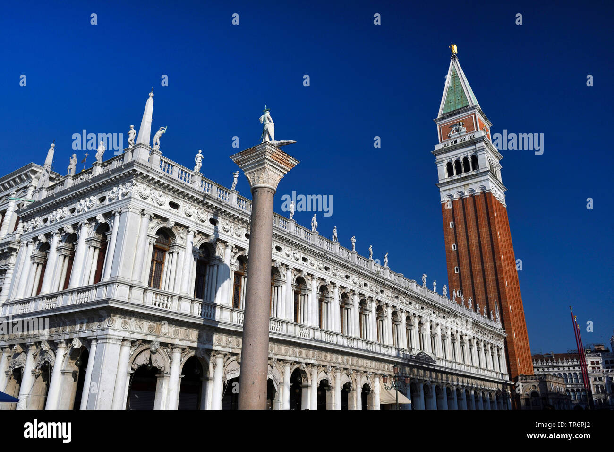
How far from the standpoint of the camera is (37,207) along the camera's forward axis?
956 inches

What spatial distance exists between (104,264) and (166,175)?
4.75 m

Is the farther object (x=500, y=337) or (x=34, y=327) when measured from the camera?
(x=500, y=337)

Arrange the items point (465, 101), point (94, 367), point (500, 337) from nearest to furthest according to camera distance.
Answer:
point (94, 367), point (500, 337), point (465, 101)

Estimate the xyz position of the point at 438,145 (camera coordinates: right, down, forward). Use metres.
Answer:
(21.49, -13.13, 72.50)

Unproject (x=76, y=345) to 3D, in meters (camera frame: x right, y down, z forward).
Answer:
(-9.30, 4.82, 17.81)

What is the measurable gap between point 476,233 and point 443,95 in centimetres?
2642

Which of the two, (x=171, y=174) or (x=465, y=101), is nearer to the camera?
(x=171, y=174)

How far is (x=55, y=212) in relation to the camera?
23.2 meters

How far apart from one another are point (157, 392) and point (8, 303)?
34.5 ft

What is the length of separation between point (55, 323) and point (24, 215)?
9075 mm

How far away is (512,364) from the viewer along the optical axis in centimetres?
5809

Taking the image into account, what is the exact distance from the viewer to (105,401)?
16.1m

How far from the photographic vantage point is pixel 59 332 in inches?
744

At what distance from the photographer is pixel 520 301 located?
66.6 m

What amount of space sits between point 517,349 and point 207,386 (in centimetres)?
5185

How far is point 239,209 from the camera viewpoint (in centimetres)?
2370

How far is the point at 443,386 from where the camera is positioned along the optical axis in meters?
39.3

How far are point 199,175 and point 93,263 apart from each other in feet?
21.1

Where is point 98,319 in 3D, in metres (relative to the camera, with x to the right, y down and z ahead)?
(-8.22, 3.68, 17.42)

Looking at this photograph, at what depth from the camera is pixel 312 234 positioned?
29625 mm
